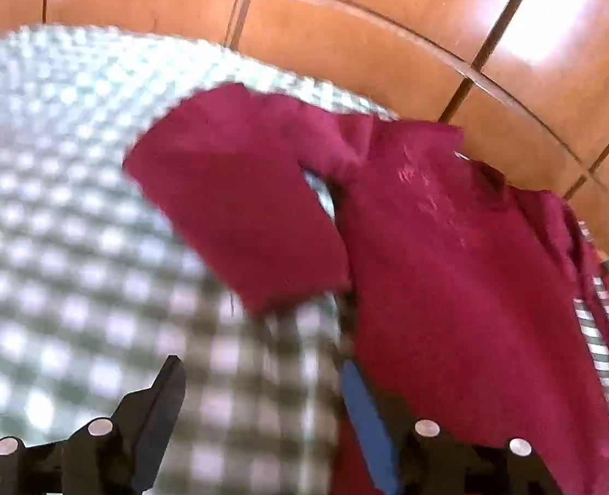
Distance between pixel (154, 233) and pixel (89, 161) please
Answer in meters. 0.097 meters.
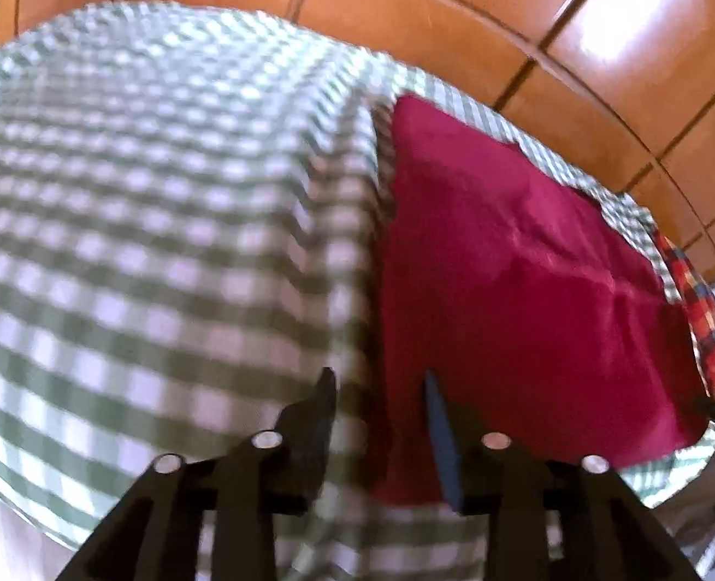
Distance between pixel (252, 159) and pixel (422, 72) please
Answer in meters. 0.357 meters.
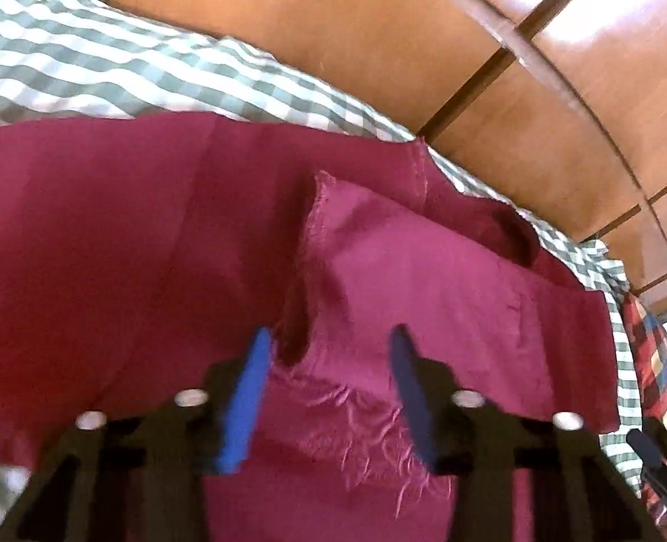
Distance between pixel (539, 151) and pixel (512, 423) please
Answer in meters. 0.383 meters.
